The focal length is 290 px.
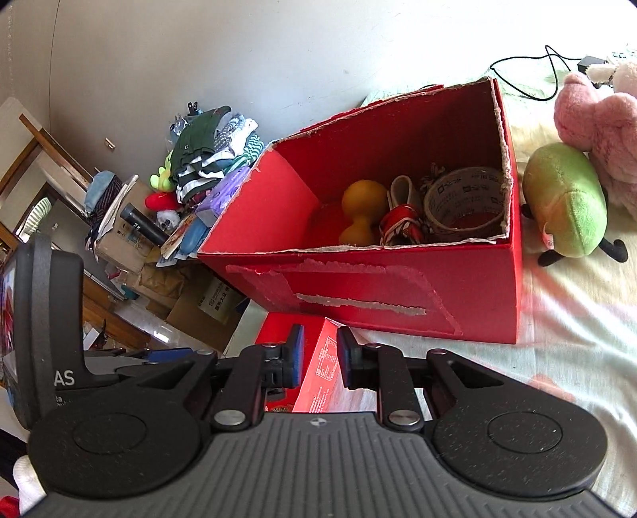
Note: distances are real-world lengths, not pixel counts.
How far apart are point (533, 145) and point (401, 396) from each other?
38.6cm

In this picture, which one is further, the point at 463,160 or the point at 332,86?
the point at 332,86

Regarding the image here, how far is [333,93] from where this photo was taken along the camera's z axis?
0.736 m

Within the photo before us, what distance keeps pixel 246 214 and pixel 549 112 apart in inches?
18.24

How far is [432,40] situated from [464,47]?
7.4 cm

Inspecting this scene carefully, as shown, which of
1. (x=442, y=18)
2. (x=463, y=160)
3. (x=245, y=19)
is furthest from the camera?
(x=245, y=19)

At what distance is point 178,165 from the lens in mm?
769

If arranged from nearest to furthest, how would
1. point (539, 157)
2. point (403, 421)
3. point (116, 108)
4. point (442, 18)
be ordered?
point (403, 421) → point (539, 157) → point (442, 18) → point (116, 108)

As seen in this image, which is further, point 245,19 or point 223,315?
point 223,315

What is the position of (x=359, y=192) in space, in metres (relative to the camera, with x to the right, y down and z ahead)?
(0.045, -0.075, 0.337)

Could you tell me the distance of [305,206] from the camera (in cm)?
44.0

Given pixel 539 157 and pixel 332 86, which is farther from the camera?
pixel 332 86

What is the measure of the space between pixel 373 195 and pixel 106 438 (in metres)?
0.327

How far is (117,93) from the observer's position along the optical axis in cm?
97.5

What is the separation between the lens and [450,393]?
6.4 centimetres

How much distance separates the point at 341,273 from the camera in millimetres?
200

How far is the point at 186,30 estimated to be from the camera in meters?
0.650

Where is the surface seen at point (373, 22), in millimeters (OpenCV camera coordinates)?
(122, -537, 513)

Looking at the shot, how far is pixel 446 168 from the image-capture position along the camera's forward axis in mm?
310

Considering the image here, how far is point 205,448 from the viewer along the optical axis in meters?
0.045

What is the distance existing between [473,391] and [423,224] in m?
0.232

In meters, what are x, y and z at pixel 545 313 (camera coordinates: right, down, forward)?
(0.185, 0.046, 0.190)

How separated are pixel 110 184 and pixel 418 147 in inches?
52.76
